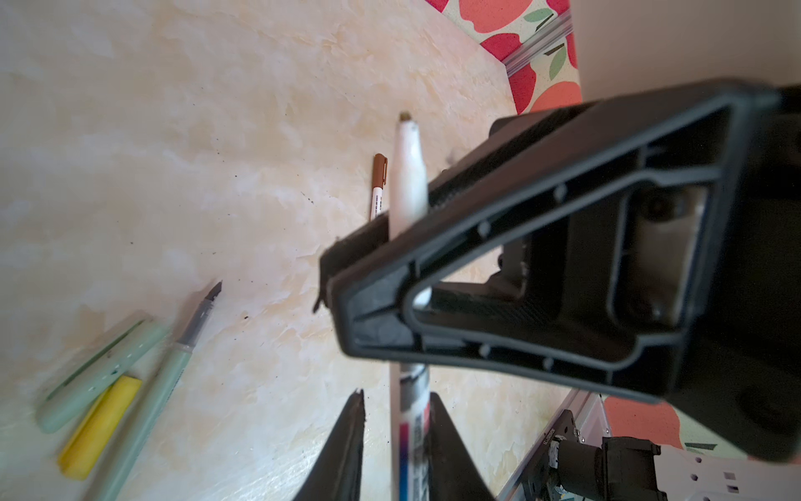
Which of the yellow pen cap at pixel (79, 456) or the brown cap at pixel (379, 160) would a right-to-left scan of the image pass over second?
the yellow pen cap

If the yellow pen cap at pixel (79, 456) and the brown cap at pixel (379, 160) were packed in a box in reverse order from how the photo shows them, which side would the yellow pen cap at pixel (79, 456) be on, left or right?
right

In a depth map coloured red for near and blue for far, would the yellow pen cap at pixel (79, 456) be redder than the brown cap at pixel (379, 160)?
yes

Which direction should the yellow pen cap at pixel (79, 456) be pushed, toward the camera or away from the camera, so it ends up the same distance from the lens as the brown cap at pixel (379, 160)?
away from the camera

